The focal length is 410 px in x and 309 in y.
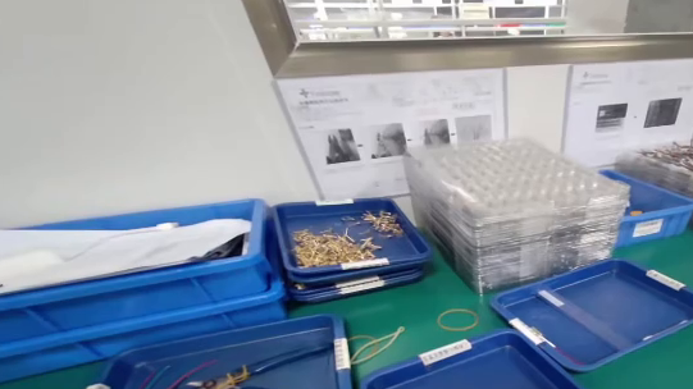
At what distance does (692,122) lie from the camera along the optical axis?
67.8cm

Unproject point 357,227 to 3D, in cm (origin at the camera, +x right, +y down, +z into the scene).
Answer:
(1.2, 5.9, 59.8)

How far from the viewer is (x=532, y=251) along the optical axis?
0.44m

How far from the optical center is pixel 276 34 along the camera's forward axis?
0.60 m

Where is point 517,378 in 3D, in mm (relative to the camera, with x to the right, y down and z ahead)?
(143, 218, 310)

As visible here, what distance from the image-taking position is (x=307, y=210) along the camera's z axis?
657 millimetres

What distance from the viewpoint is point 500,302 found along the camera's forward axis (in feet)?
1.37

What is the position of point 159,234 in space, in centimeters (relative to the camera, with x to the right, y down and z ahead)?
(-22.2, 7.6, 62.4)

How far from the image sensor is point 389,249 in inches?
20.98

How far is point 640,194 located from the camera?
629mm

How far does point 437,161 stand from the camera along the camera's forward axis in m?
0.60

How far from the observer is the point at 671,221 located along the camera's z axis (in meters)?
0.51
